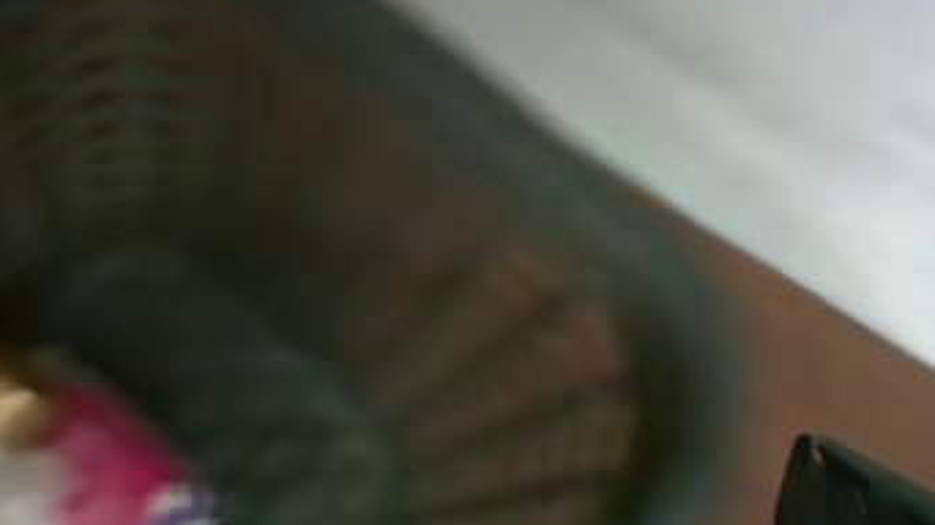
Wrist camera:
Quick one: fingertip distance to the basket at pixel column 110, row 121? [centimeters] Round it. Answer: 35 centimetres
